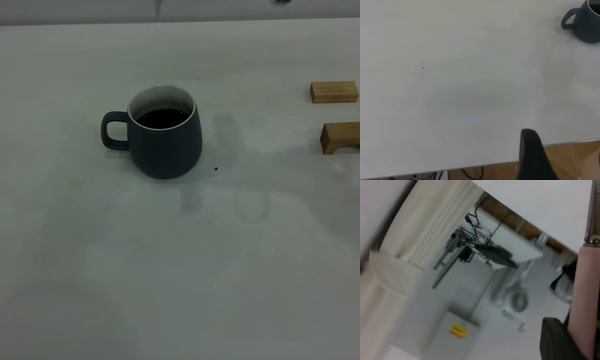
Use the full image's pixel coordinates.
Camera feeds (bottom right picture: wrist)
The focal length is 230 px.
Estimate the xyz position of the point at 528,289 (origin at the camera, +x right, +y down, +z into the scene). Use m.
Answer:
(0.534, 0.185, 2.410)

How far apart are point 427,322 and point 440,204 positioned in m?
2.253

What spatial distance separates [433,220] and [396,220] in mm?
127

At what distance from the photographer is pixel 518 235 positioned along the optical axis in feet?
3.898

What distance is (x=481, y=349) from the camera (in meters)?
2.876

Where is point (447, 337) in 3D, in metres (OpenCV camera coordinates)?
(-0.377, 0.813, 2.842)

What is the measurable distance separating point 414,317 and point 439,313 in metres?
0.295

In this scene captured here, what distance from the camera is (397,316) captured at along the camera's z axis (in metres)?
0.849

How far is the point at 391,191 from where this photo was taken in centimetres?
69.9

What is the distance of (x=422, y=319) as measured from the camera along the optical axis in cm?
278.8

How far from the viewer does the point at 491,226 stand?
50.20 inches

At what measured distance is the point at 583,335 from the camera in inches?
4.03

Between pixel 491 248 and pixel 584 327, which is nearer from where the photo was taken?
pixel 584 327

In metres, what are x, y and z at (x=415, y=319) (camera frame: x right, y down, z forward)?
(-0.759, 0.572, 2.762)

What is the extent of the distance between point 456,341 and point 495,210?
2.069m

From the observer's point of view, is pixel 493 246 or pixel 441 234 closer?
pixel 441 234

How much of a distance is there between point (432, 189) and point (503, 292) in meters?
1.805

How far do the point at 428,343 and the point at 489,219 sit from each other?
209.5 centimetres

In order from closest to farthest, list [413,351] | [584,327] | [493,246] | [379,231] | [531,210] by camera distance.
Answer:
[584,327], [531,210], [379,231], [493,246], [413,351]

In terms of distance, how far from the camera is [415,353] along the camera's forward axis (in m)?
2.796

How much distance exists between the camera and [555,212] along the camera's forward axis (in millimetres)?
593

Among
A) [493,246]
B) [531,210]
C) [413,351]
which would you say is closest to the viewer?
[531,210]

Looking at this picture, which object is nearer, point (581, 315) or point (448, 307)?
point (581, 315)
